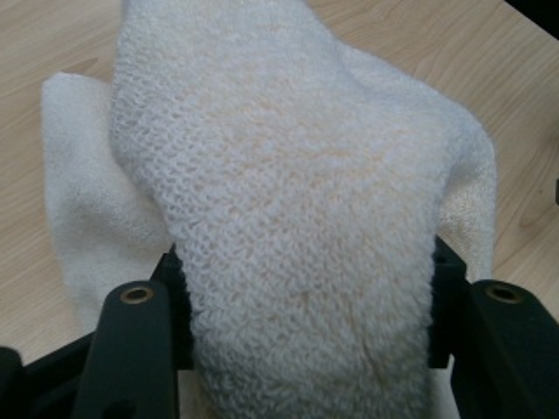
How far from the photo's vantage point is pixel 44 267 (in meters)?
0.196

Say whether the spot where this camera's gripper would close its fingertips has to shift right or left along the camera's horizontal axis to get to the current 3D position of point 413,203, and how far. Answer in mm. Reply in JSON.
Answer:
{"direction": "right", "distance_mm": 24}

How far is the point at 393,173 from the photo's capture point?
82 mm

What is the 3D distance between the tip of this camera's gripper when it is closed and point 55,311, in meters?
0.148

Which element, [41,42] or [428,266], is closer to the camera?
[428,266]

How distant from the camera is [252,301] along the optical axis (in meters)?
0.075

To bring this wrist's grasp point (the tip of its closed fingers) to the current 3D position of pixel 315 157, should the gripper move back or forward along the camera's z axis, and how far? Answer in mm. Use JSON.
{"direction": "back", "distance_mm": 31}

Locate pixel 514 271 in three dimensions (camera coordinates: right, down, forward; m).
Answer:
(0.146, 0.039, 0.244)

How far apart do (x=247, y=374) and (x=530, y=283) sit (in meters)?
0.233

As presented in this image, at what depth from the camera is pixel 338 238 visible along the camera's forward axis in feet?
0.255

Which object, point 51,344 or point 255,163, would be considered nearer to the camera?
point 255,163

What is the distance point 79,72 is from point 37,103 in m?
0.034

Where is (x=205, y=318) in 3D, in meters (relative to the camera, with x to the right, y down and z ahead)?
(-0.015, 0.022, 0.076)

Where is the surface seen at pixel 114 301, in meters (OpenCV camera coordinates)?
(-0.031, 0.017, 0.070)

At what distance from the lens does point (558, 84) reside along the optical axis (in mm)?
313

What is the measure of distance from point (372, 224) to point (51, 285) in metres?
0.185

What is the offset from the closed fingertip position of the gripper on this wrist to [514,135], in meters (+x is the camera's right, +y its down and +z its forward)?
(0.168, -0.062, 0.171)

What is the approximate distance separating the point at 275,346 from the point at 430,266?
0.116 ft

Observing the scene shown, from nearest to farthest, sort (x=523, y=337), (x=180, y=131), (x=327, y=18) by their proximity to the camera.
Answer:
(x=523, y=337)
(x=180, y=131)
(x=327, y=18)

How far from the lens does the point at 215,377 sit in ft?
0.247

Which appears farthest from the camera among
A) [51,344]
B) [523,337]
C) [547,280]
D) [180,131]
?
[547,280]

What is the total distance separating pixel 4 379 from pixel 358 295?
0.197ft

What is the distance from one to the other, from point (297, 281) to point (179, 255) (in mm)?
26

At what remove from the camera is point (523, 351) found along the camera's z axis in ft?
0.194

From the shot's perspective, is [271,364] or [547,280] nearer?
[271,364]

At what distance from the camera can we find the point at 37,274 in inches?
7.63

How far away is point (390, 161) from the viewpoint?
84 millimetres
